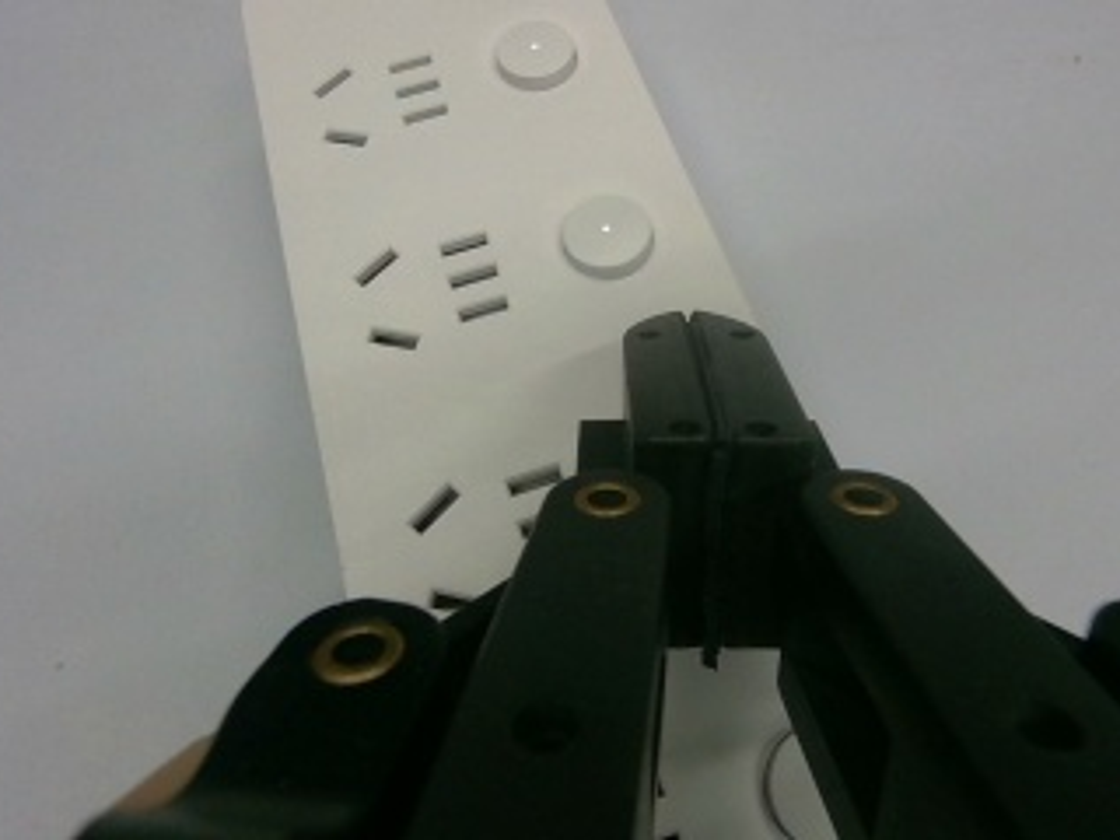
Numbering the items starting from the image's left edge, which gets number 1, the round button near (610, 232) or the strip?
the strip
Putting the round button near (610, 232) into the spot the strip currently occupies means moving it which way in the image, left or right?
left
